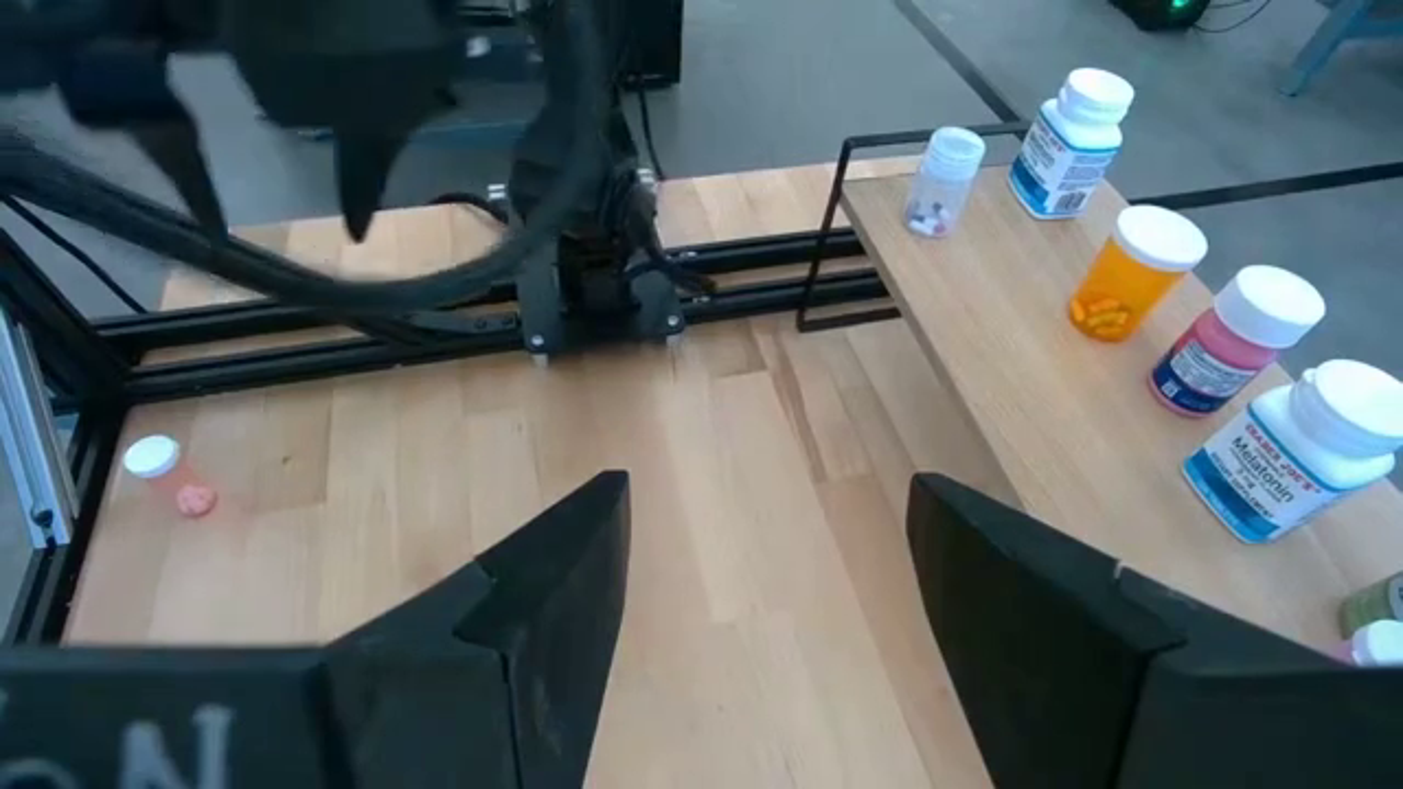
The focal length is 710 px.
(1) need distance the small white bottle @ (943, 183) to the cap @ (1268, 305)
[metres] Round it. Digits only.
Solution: 0.18
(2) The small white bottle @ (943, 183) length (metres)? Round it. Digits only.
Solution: 0.06
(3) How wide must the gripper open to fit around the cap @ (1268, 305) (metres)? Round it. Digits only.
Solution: 0.04
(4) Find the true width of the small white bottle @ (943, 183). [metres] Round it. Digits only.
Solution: 0.04
